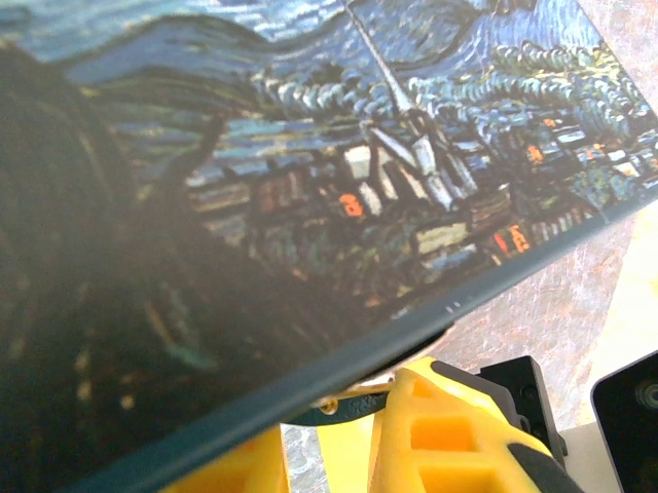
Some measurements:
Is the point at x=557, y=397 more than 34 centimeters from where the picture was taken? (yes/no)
yes

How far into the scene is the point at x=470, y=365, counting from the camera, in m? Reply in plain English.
Measured from the camera, the point at x=470, y=365 is 0.320 meters away.

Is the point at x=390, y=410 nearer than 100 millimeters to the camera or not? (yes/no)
yes

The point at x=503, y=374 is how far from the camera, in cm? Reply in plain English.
The point at x=503, y=374 appears at a camera distance of 17.2 centimeters.

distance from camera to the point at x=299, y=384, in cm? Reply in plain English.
The estimated depth of the point at x=299, y=384 from the camera is 6.6 centimeters.

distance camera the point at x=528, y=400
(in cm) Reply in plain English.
The point at x=528, y=400 sits 16.0 centimeters from the camera.

